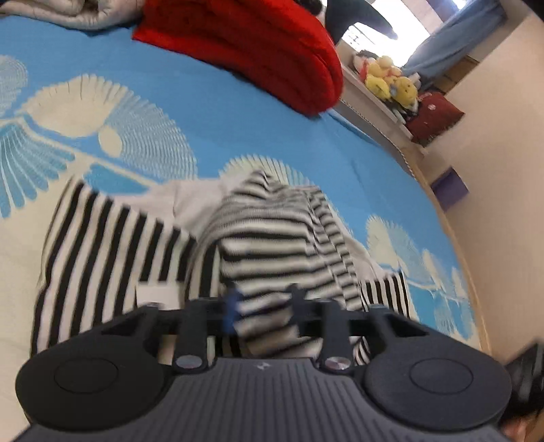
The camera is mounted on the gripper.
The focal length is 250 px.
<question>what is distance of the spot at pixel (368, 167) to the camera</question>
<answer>28.4 inches</answer>
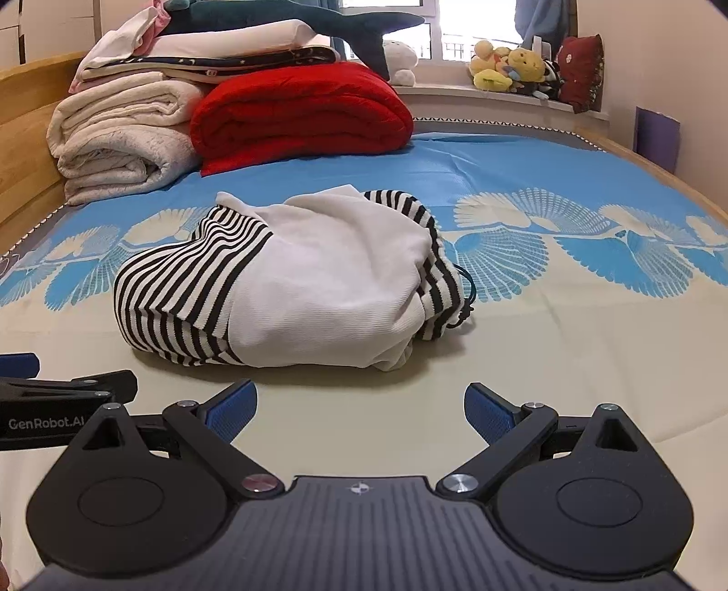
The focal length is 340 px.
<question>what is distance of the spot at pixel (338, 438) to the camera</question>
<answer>9.0 inches</answer>
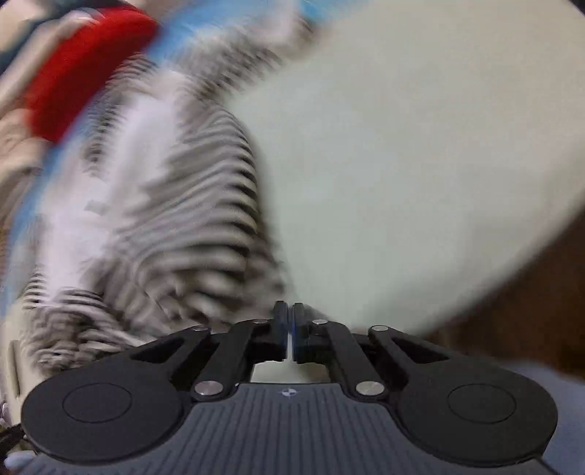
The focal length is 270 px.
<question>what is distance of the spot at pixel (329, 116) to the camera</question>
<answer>9.5 inches</answer>
